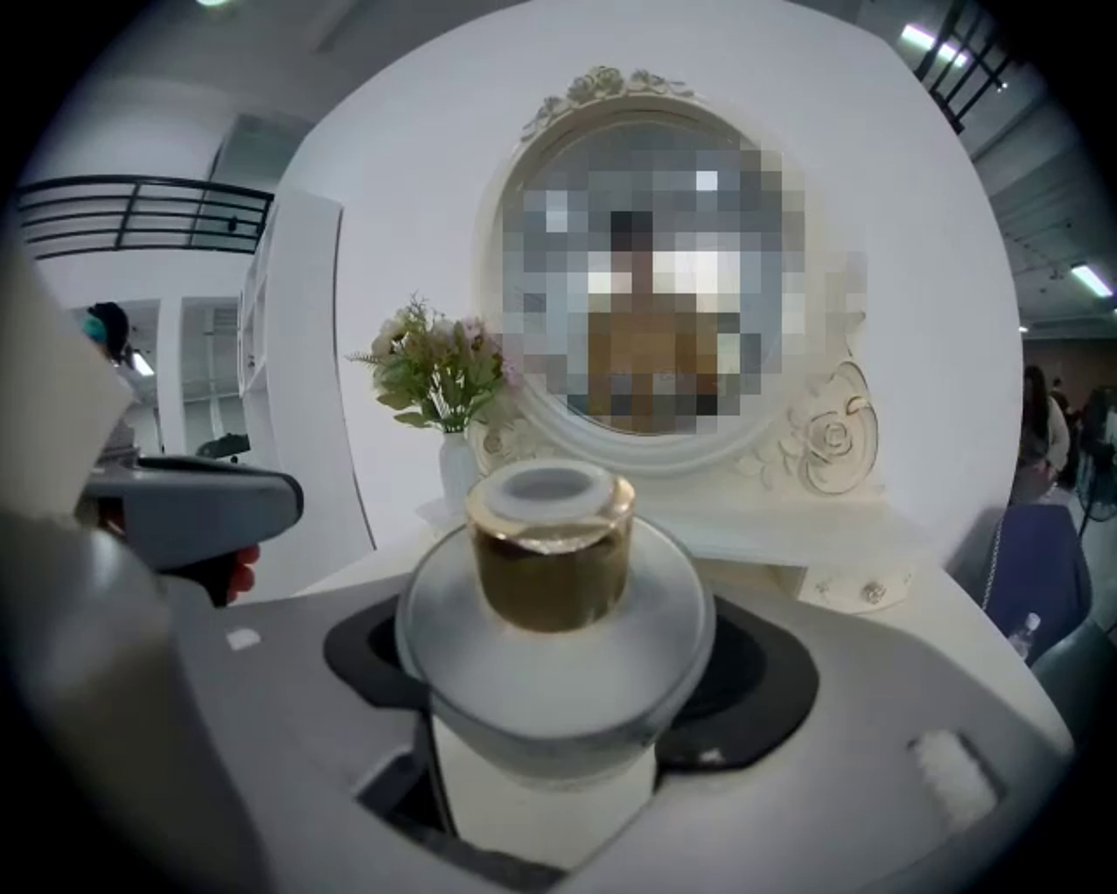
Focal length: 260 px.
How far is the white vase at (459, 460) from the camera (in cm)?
40.2
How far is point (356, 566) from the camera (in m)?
0.39
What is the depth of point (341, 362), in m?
0.73
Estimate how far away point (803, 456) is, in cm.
27.3
